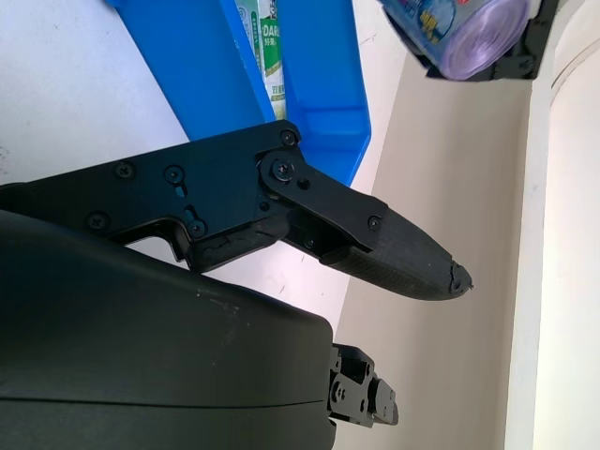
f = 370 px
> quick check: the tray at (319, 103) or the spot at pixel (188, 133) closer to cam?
the spot at pixel (188, 133)
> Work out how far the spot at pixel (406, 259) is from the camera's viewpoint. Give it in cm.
~9.4 cm
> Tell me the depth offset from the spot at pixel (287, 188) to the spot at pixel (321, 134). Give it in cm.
~25.6 cm
